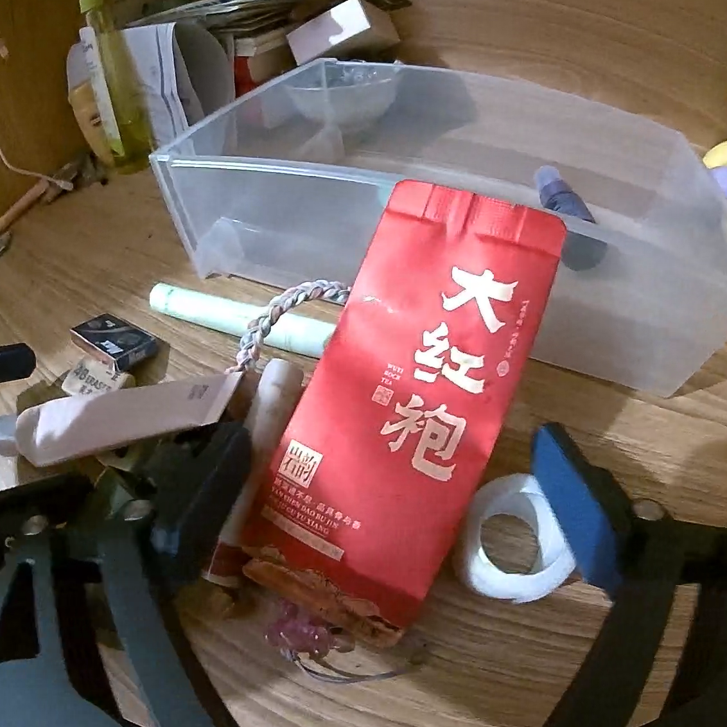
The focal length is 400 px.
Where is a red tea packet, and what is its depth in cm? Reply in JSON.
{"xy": [372, 476], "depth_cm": 9.8}
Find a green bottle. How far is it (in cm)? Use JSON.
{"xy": [112, 73], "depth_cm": 23.2}
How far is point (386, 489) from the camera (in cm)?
9.6
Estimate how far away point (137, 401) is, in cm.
12.2
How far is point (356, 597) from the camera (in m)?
0.087
